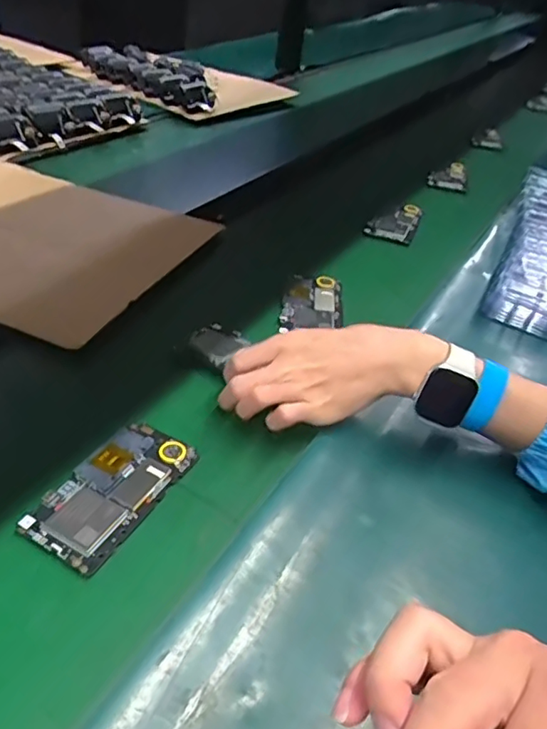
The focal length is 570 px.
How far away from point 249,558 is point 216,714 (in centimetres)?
9.2

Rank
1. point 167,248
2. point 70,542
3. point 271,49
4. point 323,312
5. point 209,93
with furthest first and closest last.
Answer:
point 271,49 > point 209,93 > point 167,248 > point 323,312 > point 70,542

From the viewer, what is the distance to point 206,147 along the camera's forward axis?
1.037 meters

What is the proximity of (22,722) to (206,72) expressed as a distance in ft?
4.129

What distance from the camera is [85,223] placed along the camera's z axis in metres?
0.710

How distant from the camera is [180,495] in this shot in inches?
16.64

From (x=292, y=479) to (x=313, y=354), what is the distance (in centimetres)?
9.9

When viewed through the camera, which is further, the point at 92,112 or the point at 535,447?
the point at 92,112

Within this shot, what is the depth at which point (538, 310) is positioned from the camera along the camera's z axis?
61.0 centimetres

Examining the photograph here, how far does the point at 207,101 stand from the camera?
43.94 inches

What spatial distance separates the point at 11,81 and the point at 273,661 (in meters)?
1.066

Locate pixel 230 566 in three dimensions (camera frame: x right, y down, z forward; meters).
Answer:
(-0.028, 0.131, 0.370)

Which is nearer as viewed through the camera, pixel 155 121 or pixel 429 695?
pixel 429 695

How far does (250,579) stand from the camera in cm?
36.6

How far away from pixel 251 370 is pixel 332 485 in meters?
0.109

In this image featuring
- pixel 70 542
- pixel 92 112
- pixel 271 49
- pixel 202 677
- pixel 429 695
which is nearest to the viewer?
pixel 429 695

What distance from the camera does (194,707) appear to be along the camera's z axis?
0.307 metres

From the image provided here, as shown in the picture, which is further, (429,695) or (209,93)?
(209,93)

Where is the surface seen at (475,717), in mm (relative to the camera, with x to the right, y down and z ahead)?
(72, 126, 204)

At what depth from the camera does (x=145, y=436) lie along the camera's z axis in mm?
455

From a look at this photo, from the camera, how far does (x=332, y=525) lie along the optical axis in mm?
406

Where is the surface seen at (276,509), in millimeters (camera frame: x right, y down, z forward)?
(2, 103, 407)

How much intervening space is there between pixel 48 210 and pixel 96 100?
360mm
